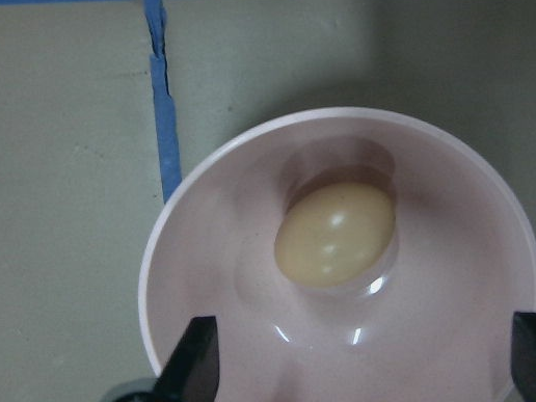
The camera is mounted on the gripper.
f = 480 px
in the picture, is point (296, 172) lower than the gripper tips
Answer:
No.
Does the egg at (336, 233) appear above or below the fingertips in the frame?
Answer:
Above.
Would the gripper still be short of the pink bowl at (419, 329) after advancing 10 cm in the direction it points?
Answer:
No.
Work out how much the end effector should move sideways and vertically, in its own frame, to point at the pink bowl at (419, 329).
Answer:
Right: 3.1 cm, down: 3.1 cm.
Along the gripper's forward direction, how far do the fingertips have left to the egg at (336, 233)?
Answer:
4.7 cm.
